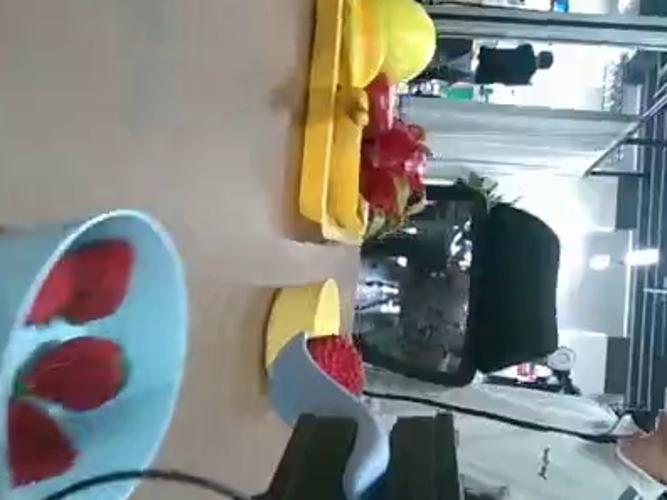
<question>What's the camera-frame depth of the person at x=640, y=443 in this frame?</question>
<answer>1298 millimetres</answer>
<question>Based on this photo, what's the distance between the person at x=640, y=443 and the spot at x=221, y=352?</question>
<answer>1129 millimetres</answer>
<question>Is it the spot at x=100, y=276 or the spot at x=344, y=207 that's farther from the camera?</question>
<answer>The spot at x=344, y=207</answer>
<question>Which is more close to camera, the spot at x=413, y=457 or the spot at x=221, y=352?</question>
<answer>The spot at x=413, y=457</answer>
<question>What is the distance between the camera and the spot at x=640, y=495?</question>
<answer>1275 millimetres</answer>
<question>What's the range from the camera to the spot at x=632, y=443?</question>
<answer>1307 millimetres</answer>
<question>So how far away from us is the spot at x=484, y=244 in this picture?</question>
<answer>1585 millimetres</answer>
